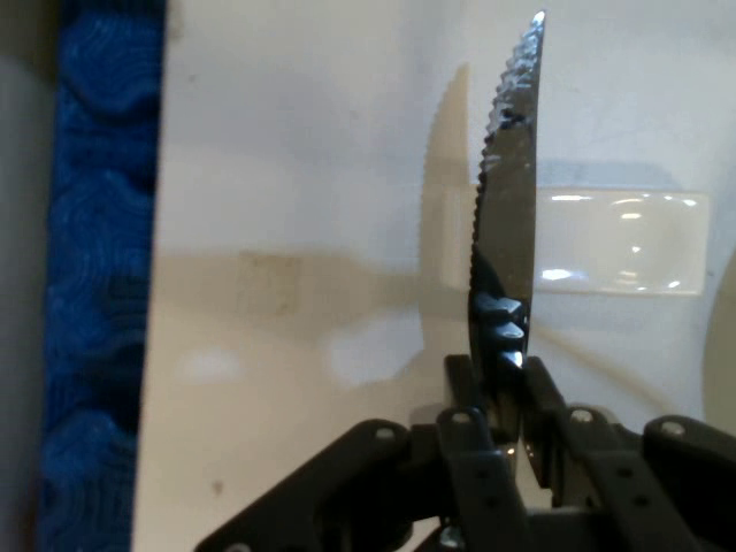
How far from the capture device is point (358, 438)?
0.132m

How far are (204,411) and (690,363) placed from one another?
0.154 m

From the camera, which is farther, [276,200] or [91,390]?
[91,390]

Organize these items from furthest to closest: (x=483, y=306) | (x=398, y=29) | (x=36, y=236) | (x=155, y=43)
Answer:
1. (x=36, y=236)
2. (x=155, y=43)
3. (x=398, y=29)
4. (x=483, y=306)

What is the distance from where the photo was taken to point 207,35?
0.686ft

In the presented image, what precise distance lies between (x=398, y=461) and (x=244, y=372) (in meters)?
0.101

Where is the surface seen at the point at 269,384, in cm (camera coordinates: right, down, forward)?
(-3.2, 3.5, 22.1)

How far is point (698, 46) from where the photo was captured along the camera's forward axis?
8.28 inches

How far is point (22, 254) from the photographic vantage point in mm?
507

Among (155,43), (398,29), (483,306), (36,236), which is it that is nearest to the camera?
(483,306)

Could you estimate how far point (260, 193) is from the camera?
21.5 cm

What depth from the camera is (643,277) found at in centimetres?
20.1

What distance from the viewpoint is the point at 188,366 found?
22.1cm

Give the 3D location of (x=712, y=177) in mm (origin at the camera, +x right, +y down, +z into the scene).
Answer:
(105, -30, 214)

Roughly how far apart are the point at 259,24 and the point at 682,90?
0.422 ft

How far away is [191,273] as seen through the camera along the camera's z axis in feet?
0.712

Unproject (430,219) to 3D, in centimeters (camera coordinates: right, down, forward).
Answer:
(1.9, -1.7, 21.5)

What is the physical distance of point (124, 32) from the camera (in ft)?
1.315

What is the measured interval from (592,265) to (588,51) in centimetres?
6.5

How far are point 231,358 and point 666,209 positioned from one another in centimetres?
13.7

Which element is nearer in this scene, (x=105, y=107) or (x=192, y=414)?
(x=192, y=414)

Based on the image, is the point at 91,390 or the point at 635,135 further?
the point at 91,390

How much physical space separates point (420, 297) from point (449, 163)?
4.2cm
